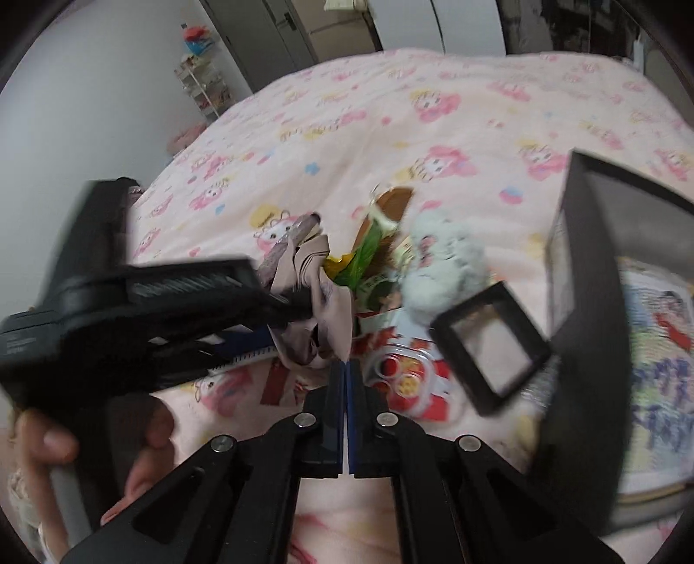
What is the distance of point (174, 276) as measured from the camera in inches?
4.11

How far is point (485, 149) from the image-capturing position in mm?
279

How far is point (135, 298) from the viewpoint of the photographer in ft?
0.292

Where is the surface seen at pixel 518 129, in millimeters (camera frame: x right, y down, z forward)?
(260, -250, 280)

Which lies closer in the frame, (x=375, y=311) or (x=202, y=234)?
(x=375, y=311)

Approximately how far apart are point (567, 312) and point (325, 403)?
6.58 inches

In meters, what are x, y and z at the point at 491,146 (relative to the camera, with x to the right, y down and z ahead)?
(0.197, -0.200, 0.278)

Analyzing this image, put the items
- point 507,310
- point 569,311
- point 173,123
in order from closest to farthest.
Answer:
1. point 569,311
2. point 507,310
3. point 173,123

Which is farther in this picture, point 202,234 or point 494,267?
point 202,234

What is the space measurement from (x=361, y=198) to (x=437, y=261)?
15.9cm

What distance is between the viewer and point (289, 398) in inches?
7.28

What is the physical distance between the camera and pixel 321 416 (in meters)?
0.087

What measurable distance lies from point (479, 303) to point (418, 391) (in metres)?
0.071

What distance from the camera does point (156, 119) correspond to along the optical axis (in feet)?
4.629

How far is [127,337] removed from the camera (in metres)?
0.082

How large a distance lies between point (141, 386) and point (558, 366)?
231 mm

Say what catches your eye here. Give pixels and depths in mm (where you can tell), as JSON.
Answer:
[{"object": "white comb", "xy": [247, 357]}, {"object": "beige cloth", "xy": [332, 303]}, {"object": "printed sheet", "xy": [659, 339]}, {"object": "purple tube", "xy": [281, 245]}, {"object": "red-and-white pack", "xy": [404, 382], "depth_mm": 170}, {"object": "pale plush toy", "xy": [446, 265], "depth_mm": 176}]

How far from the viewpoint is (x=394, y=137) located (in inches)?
13.21
